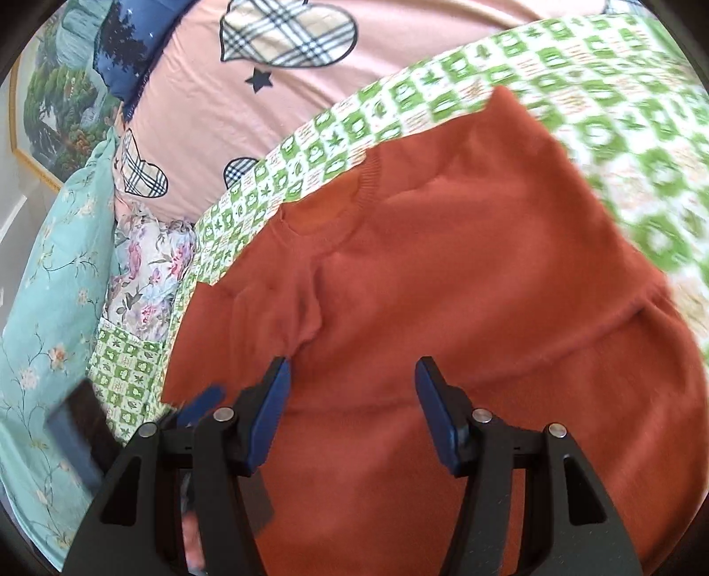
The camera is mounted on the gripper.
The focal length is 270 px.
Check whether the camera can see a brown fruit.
no
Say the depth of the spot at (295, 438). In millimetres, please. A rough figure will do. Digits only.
195
